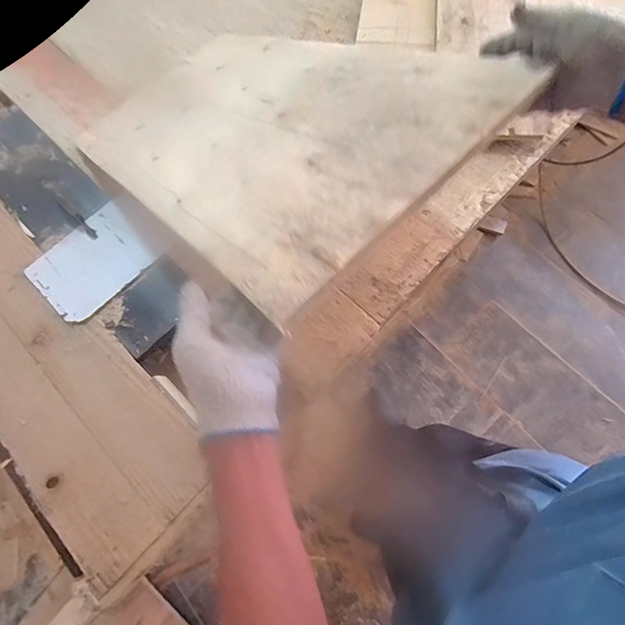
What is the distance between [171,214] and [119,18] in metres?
0.78

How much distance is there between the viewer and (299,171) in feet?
1.44

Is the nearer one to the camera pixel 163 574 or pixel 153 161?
pixel 153 161

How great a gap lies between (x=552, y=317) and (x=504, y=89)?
1.27 meters

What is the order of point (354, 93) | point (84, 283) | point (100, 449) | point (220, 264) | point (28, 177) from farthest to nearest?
point (28, 177)
point (84, 283)
point (100, 449)
point (354, 93)
point (220, 264)

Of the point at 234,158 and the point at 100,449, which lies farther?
the point at 100,449

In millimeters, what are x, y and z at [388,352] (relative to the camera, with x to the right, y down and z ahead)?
(287, 151, 1441)

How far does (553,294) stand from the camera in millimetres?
1459

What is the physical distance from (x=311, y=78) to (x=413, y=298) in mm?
1065

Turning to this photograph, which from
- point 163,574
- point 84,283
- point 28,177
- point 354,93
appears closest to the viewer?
point 354,93

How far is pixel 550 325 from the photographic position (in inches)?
55.93

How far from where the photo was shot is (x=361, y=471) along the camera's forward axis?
1.37 meters

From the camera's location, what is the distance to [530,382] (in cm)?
140.3

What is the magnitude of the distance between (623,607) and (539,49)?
0.49 m

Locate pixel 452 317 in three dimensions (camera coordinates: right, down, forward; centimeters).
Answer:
(55.0, 2.1, 148.9)

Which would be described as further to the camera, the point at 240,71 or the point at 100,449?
the point at 240,71

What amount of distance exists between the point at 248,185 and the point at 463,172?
1.476 feet

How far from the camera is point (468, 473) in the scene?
1.30 metres

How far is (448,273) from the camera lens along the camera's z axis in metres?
1.53

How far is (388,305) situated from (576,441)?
1144 mm

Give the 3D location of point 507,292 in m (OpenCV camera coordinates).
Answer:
(0.766, -0.077, 1.487)

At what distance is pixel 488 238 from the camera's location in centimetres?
156.0

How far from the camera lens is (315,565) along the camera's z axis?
4.116 ft
